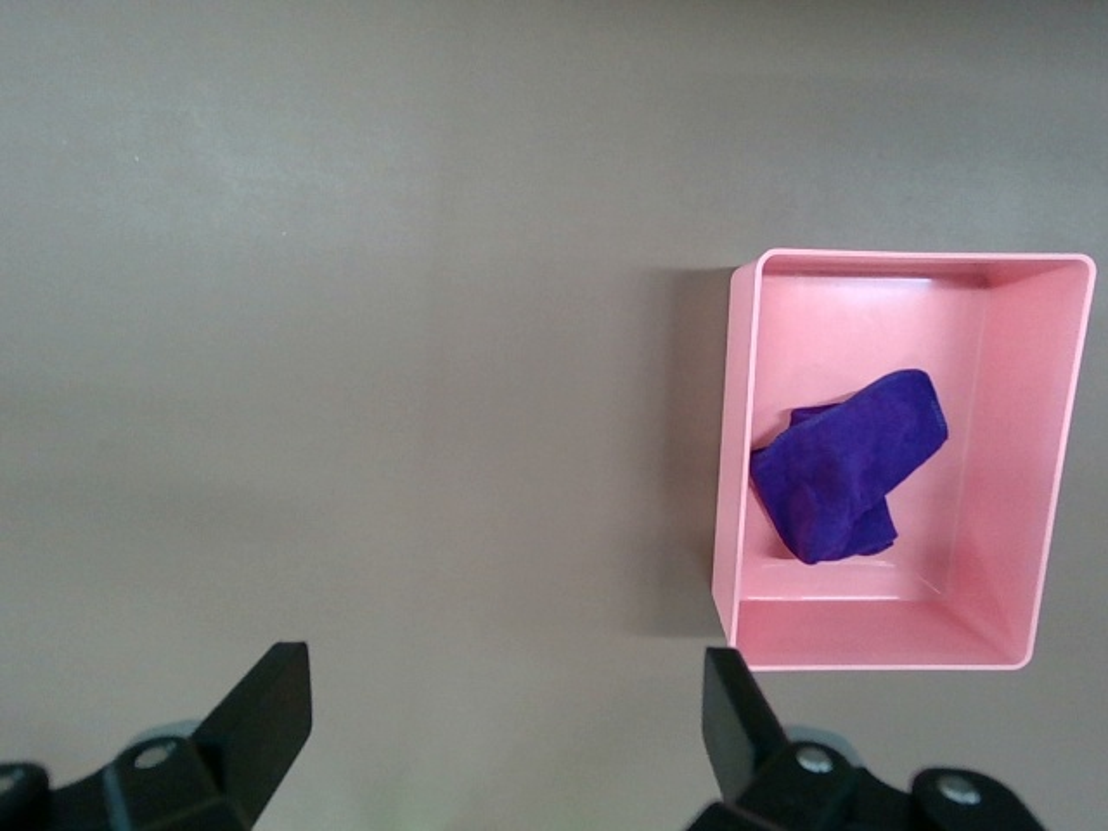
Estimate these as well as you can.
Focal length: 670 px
the purple cloth at (x=824, y=475) physical width: 164 mm
lens-to-pink bin at (x=824, y=321) distance: 572 mm
